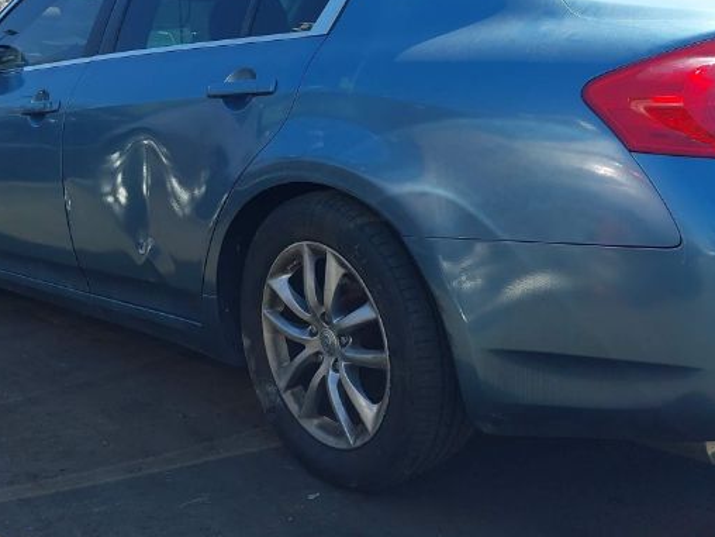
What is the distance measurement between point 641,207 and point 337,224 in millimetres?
832

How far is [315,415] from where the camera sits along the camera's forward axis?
301cm

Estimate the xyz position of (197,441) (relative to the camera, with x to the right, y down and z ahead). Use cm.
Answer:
(-48, 52, 333)

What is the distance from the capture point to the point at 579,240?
2.27 m

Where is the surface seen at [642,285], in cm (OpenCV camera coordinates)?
(59, 4, 221)

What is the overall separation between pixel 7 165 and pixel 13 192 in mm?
103

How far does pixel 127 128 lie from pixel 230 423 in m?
0.99

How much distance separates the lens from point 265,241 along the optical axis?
2.99 meters

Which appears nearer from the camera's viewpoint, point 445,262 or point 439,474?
point 445,262

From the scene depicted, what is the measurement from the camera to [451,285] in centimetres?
249

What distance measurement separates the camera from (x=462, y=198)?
2450 millimetres

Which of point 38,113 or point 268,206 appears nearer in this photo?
point 268,206

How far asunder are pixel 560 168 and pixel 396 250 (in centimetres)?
51

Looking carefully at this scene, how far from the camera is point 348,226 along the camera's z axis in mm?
2703

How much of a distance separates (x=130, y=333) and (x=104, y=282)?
30.1 inches

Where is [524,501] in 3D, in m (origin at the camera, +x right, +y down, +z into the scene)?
(0.45, 0.62, 2.89)

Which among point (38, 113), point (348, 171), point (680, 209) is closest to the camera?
point (680, 209)

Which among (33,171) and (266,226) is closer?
(266,226)

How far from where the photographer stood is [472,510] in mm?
2839

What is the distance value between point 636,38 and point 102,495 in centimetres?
184

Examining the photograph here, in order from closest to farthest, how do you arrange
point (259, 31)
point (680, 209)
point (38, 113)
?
point (680, 209)
point (259, 31)
point (38, 113)

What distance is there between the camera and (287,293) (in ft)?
9.73

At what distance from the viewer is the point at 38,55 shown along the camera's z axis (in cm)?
409
